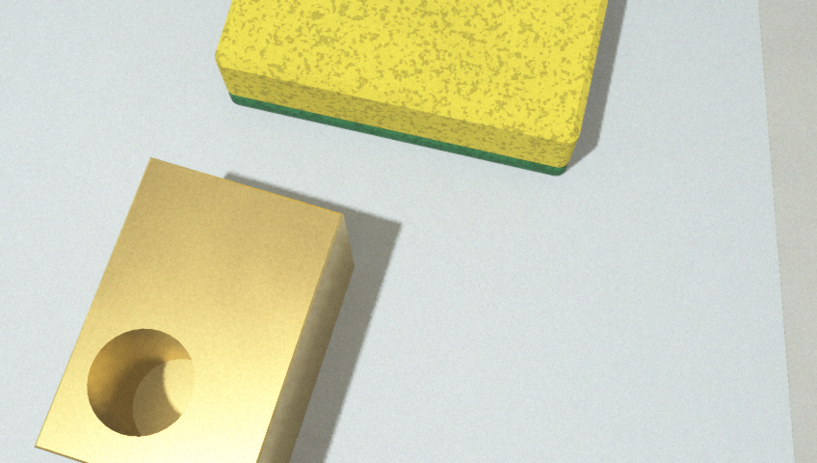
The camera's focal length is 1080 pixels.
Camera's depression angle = 74°
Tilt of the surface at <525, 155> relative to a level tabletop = 87°
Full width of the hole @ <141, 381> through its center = 0.024m
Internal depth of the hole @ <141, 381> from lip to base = 0.039m
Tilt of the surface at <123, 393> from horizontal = 90°
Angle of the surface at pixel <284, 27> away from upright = 90°
